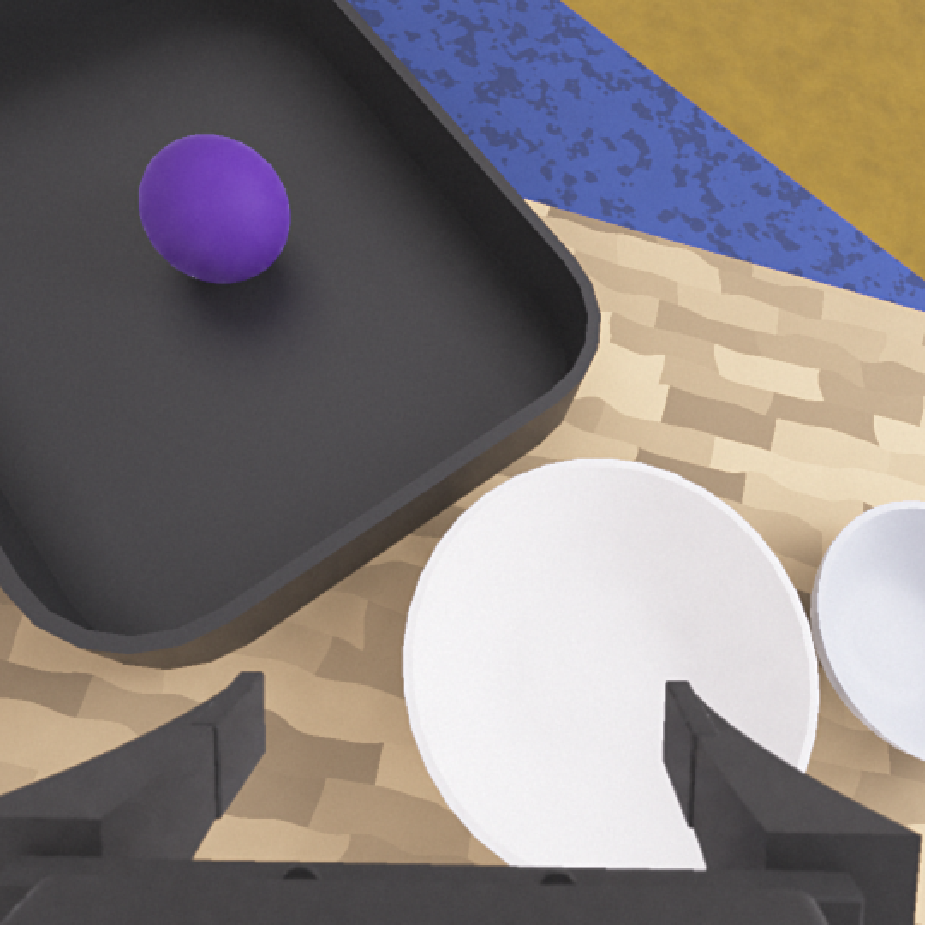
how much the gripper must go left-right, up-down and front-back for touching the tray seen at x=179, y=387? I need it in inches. 4.9 inches left / 2.9 inches up / 5.5 inches forward.
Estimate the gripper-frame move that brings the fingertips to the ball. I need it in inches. 3.9 inches left / 5.5 inches up / 4.8 inches forward.
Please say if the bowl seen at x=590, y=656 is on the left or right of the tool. Right.
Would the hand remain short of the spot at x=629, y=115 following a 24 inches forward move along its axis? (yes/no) No.
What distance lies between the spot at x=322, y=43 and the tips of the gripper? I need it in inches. 13.5 inches.
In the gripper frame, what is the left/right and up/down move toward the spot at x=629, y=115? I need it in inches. 2.9 inches right / 8.5 inches up.
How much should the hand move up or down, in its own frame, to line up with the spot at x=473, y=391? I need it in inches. 2.8 inches up.
